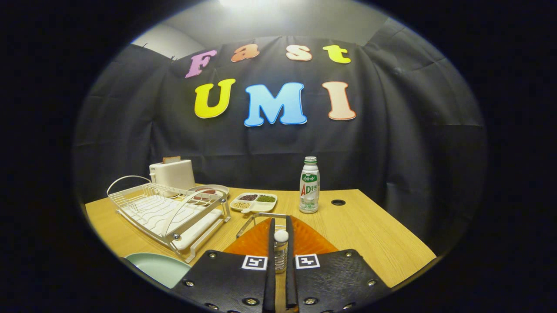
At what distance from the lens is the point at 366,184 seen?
2.408ft

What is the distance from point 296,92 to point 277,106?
150 millimetres

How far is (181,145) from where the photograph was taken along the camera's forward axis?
0.78 metres

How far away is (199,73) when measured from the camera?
2.409 ft

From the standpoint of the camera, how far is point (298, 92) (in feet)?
2.38

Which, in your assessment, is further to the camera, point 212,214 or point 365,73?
point 365,73

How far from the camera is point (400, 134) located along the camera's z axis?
56.7 centimetres

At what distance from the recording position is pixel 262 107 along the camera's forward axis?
0.75 meters

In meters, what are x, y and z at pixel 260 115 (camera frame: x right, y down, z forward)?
(-0.127, -0.303, 0.754)

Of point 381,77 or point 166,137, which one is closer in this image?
point 381,77

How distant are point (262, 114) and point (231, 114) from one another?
186 mm

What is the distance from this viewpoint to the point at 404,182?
0.55m

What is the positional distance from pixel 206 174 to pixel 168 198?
0.38 m

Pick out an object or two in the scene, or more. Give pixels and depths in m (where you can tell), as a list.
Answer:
- basket [246,224]
- plastic bottle [281,250]
- small dish [213,190]: 0.598 m
- divided tray [253,202]: 0.484 m
- plate [158,265]
- toaster [172,174]: 0.474 m

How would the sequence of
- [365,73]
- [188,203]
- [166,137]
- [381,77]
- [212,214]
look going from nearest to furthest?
[212,214] → [188,203] → [381,77] → [365,73] → [166,137]

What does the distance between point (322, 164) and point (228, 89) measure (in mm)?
777

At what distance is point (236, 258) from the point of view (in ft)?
0.20

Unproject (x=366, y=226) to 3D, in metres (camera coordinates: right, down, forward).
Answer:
(0.230, 0.201, 0.304)
